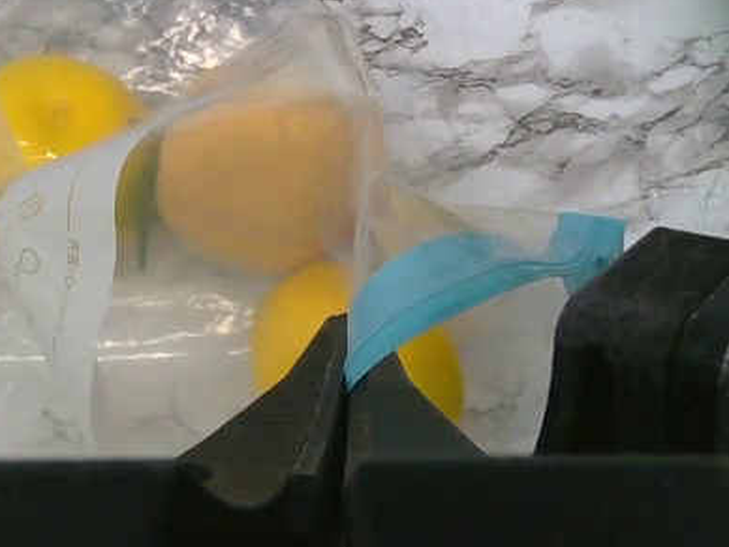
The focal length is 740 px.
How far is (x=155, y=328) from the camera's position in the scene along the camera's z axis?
30.4 cm

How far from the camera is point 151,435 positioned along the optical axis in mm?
309

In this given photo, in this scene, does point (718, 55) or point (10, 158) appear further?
point (718, 55)

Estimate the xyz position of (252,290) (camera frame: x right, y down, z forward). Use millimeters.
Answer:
(-43, 6, 288)

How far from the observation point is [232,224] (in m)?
0.25

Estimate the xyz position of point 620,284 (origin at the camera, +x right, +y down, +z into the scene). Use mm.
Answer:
(25, 1, 70)

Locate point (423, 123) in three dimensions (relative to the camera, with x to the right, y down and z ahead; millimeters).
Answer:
(26, -65, 314)

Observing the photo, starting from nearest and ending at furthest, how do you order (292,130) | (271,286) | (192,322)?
(292,130) < (271,286) < (192,322)

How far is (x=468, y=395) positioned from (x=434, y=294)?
0.20m

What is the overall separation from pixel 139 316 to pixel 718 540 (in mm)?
291

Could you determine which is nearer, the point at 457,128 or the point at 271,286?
the point at 271,286

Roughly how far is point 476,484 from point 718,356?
3.7 cm

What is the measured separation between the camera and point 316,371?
112 mm

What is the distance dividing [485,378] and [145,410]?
14.2 centimetres

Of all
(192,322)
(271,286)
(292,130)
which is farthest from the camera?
(192,322)

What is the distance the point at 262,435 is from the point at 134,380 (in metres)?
0.24

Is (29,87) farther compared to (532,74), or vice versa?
(532,74)

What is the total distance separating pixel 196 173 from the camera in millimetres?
245

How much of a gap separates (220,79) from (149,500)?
29.1 cm

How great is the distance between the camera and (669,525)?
3.1 centimetres

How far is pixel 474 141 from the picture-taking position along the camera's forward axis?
1.028 ft

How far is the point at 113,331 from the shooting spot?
30.5 centimetres

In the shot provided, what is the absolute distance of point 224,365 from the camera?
308mm
